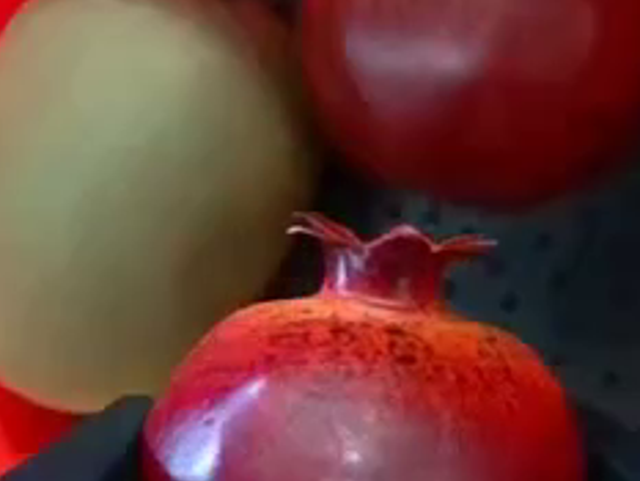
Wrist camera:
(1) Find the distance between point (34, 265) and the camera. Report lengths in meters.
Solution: The camera is 0.130 m from point (34, 265).
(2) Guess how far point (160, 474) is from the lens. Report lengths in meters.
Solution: Close to 0.088 m.
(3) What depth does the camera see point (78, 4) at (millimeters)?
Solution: It's 130 mm away.
